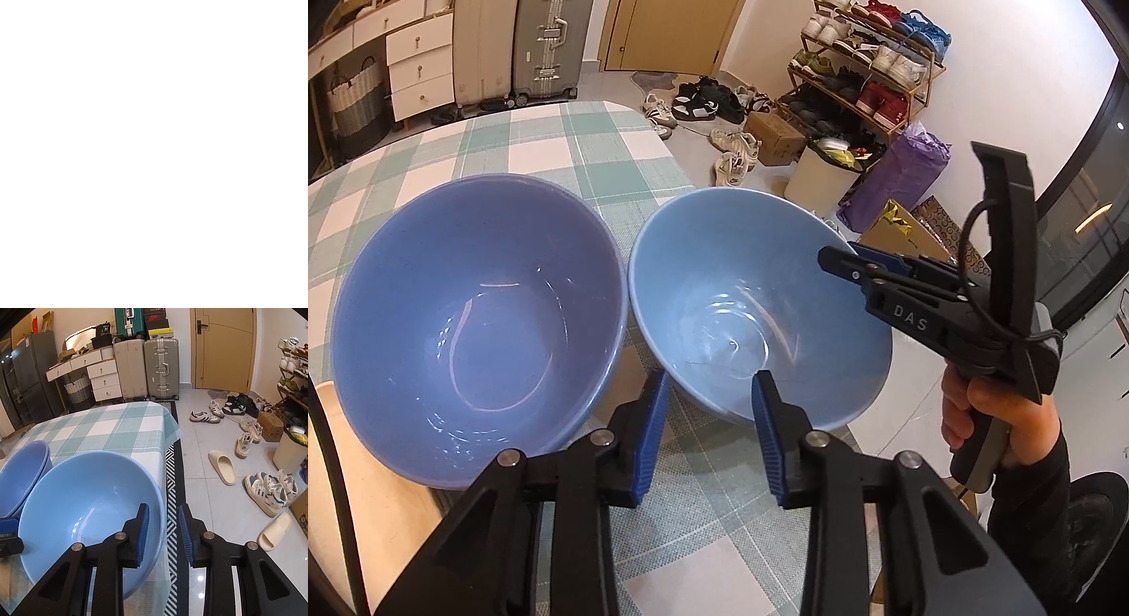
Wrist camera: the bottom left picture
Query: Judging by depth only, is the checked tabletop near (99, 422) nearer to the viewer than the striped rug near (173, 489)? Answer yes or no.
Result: Yes
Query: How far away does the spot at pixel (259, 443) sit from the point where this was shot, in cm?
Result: 110.3 cm
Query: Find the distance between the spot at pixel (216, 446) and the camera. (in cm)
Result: 110.6 cm
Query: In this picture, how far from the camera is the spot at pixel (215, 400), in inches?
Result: 73.0 in
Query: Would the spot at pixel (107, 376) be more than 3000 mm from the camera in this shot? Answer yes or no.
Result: No
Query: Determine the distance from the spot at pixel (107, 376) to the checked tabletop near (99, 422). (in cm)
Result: 162.8 cm
